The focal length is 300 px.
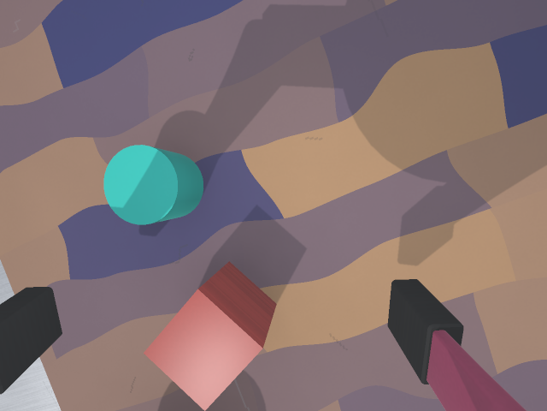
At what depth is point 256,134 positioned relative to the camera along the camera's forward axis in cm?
10.9

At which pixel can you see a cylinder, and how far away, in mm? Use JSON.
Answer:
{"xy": [151, 185], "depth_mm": 93}

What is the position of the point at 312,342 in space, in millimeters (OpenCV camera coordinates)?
(15, 51, 111)

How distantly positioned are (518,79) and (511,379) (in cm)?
10.1

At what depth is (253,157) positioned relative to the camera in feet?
0.36

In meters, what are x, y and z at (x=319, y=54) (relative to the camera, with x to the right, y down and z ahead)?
(0.016, -0.053, 0.105)

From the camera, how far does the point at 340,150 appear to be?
0.11 m

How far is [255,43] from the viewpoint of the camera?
0.11 m

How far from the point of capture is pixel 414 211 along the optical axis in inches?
4.07

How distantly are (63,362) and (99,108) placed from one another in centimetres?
10.7

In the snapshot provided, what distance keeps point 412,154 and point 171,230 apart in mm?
93

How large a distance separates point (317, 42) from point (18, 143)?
0.13 metres

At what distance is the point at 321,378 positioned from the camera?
111mm

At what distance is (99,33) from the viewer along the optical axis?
0.12 meters

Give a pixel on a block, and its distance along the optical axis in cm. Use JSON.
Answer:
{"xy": [214, 335], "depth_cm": 8.3}

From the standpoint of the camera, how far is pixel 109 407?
0.407ft
